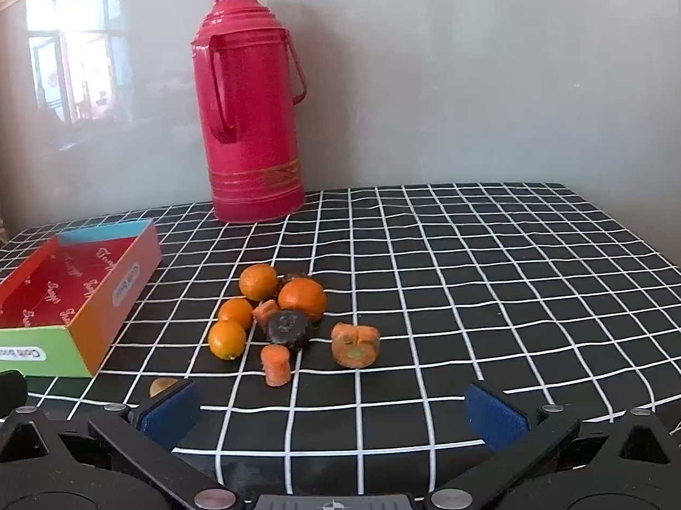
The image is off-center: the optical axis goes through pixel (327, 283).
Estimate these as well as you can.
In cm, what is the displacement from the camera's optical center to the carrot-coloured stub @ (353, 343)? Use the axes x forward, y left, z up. (28.7, -1.5, -4.1)
